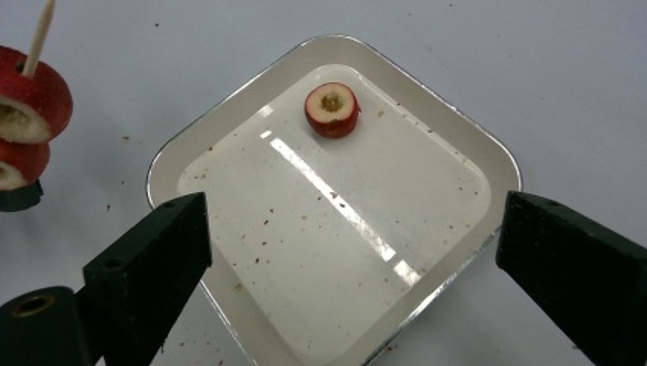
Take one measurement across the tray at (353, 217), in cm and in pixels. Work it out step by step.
True span ≈ 15.1 cm
Edges: (214, 305), (431, 93)
Apparent span = √((431 - 214)² + (305 - 93)²) = 303 px
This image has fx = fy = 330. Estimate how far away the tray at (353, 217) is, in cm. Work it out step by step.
Depth = focal length × true span / apparent span = 330 × 15.1 / 303 = 16.4 cm
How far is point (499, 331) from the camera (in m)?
0.145
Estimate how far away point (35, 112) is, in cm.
10.9
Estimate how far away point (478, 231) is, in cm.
15.5
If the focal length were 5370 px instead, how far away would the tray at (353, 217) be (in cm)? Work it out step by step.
Depth = focal length × true span / apparent span = 5370 × 15.1 / 303 = 267.6 cm
